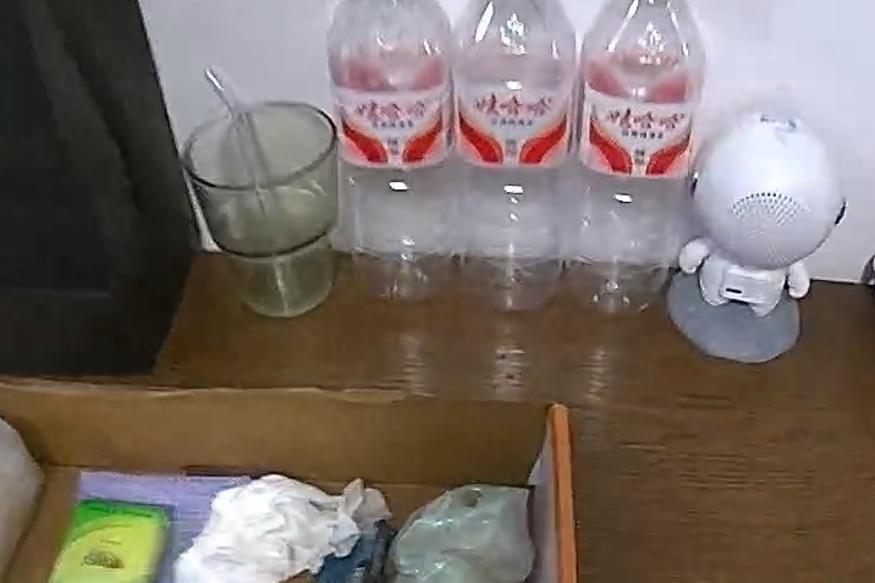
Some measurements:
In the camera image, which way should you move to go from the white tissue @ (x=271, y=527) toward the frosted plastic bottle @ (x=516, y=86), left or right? right
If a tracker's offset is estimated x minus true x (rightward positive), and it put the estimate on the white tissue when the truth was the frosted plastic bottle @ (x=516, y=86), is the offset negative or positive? negative
